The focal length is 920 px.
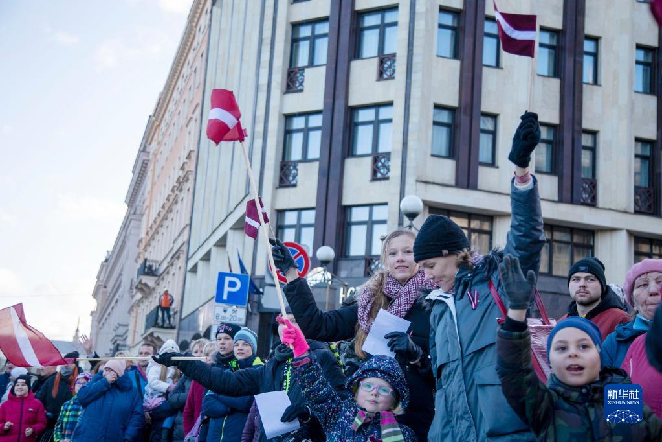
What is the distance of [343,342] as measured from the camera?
6891 millimetres

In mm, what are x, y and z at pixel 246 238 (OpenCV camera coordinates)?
(-2901, 609, 31578)

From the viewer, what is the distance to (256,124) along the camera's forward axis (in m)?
30.6

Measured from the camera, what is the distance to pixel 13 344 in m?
7.31

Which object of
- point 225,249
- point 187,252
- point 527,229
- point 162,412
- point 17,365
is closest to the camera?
point 527,229

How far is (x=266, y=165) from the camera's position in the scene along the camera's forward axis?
2994cm

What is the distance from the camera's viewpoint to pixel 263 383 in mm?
7508

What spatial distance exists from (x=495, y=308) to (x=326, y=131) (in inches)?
976

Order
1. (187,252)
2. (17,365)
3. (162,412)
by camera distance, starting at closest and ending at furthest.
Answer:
(17,365) → (162,412) → (187,252)

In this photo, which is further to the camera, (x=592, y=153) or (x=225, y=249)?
(x=225, y=249)

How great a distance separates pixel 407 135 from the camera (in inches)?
1095

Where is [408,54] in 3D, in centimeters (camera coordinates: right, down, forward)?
(237, -512, 2844)

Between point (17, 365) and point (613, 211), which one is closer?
point (17, 365)

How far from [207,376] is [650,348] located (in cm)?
488

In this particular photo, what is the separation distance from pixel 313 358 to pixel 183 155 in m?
45.8

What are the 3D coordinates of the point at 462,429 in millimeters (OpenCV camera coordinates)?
(644, 1020, 4523)

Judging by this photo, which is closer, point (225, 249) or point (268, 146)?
point (268, 146)

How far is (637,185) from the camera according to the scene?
1168 inches

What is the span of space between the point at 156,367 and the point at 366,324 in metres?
7.40

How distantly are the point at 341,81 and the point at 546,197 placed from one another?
7396 millimetres

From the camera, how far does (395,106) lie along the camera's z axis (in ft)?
92.6

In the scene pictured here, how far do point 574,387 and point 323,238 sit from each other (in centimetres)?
2426

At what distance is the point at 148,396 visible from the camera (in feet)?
40.5
